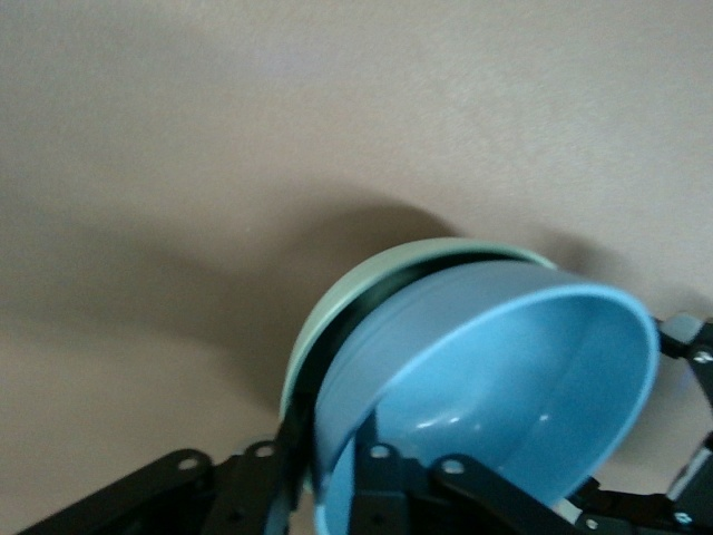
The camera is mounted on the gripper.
[request] Where along the depth axis is the blue bowl seen at x=490, y=391, counting from the camera? Tell me briefly.
[reply] Roughly 20.6 cm from the viewpoint.
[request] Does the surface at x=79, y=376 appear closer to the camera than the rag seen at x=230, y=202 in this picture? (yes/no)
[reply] I can't find the rag in this picture.
